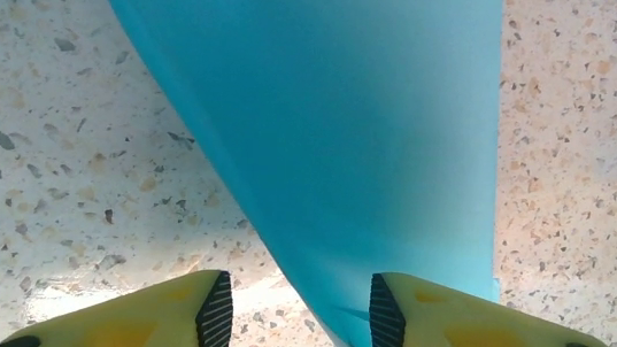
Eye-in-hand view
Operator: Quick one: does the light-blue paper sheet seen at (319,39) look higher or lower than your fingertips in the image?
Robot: higher
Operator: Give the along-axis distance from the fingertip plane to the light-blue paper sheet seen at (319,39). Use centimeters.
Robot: 4.4 cm
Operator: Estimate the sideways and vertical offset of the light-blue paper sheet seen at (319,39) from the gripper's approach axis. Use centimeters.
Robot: 0.4 cm right; 4.1 cm up
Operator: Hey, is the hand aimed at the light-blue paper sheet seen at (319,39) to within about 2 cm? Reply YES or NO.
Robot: NO
